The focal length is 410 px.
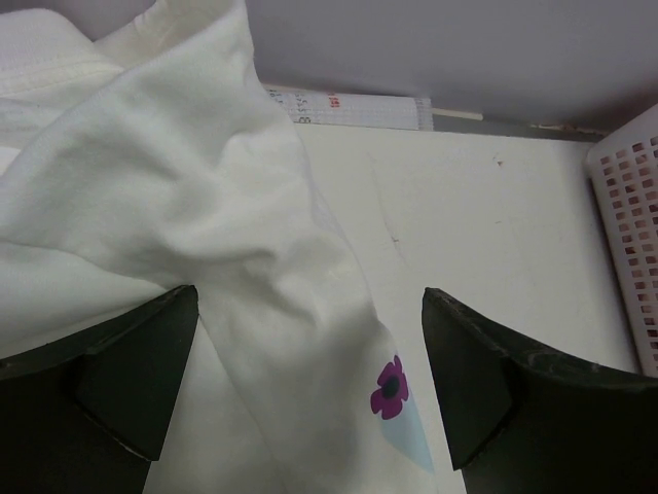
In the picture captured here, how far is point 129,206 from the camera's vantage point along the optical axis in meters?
0.115

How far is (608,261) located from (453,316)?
338 millimetres

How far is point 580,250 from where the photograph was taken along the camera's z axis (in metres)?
0.339

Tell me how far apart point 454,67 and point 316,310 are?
0.171 meters

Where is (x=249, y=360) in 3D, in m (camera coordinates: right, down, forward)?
(-0.026, 0.040, 0.148)

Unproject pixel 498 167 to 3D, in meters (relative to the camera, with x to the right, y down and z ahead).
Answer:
(0.128, -0.061, 0.291)

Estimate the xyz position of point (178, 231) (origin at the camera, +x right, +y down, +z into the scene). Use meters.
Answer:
(-0.043, -0.006, 0.122)

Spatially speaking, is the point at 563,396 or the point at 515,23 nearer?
the point at 563,396

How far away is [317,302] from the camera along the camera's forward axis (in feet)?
0.481

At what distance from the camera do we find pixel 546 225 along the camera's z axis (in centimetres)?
31.4

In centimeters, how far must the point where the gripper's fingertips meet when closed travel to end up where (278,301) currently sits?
1.1

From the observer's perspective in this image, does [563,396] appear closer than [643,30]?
Yes

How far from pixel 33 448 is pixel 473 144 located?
282mm

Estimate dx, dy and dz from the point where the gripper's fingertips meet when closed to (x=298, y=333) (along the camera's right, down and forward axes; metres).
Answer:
(-0.003, 0.013, -0.003)

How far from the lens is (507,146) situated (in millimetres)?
304

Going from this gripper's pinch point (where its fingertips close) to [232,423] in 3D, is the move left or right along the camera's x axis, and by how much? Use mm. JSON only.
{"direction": "left", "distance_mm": 28}

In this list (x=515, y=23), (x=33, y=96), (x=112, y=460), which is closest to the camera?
(x=112, y=460)

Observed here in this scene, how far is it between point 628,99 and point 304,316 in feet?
1.226

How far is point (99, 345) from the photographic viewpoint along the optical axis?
90mm

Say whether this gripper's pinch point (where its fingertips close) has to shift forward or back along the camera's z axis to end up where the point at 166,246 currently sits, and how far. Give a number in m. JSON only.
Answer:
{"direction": "back", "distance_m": 0.028}

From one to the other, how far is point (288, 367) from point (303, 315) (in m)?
0.021

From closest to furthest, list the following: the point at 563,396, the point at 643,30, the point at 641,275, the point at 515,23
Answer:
the point at 563,396 < the point at 515,23 < the point at 643,30 < the point at 641,275

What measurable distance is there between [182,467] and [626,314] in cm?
39.8

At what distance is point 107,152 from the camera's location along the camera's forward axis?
0.350ft

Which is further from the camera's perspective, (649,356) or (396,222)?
(649,356)

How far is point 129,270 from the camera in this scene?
0.125 meters

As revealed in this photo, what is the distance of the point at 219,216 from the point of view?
12.9 centimetres
